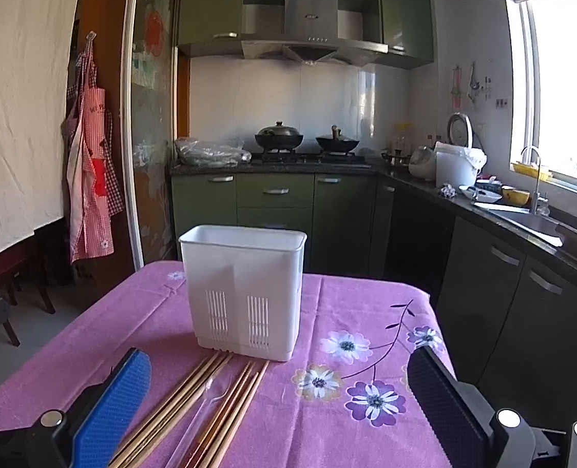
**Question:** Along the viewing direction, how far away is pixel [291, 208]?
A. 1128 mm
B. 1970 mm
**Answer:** B. 1970 mm

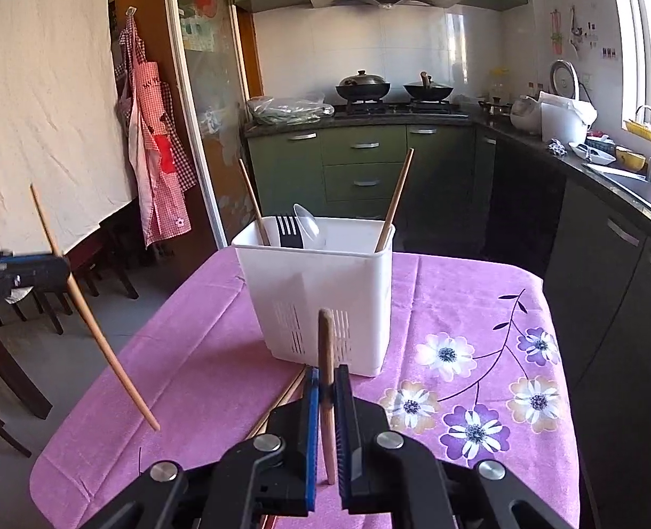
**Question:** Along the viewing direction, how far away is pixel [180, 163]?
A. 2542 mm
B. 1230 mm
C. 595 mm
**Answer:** B. 1230 mm

